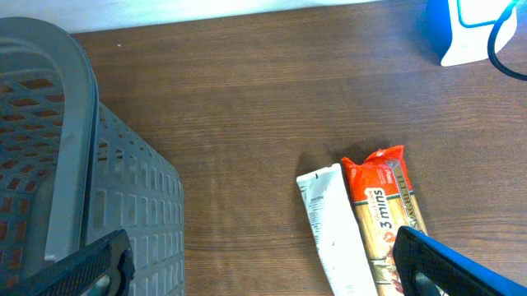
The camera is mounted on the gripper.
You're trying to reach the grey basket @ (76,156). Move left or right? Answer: left
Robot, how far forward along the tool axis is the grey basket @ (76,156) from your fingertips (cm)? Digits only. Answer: 5.7
